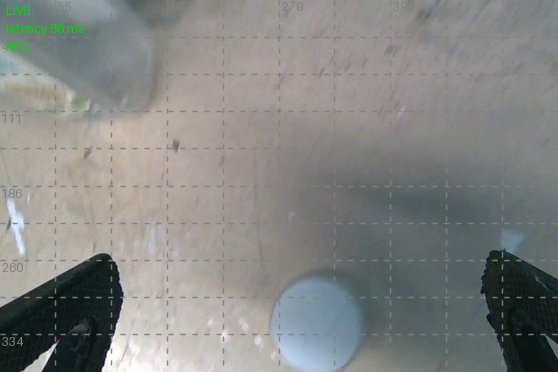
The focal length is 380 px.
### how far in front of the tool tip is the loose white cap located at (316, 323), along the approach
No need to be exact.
That'd be 3 cm.

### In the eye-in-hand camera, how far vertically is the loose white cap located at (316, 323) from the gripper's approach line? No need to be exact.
Looks like 6 cm down.

